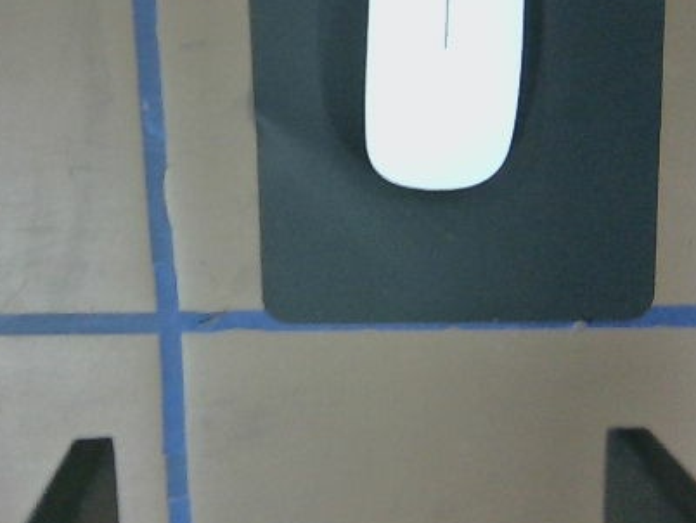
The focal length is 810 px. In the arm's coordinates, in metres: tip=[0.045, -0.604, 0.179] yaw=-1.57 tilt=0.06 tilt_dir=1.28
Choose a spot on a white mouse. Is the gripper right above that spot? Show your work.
White mouse: at (444, 35)
Where the gripper would land: (350, 256)
Error right in the image ≈ 0.036 m
Error up in the image ≈ 0.090 m
Image right, in the arm's axes = (cos(yaw), sin(yaw)) = (cos(-1.57), sin(-1.57)) = (0.001, -1.000)
Image up, in the arm's axes = (-sin(yaw), cos(yaw)) = (1.000, 0.001)
Move = error right * image right + error up * image up = 0.036 * (0.001, -1.000) + 0.090 * (1.000, 0.001) = (0.090, -0.036) m
Target = tip + move = (0.045, -0.604) + (0.090, -0.036) = (0.135, -0.640) m
Length of the move = sqrt(0.090^2 + (-0.036)^2) = 0.097 m
Lined up (within 0.02 m)? 0.097 >= 0.02, so no
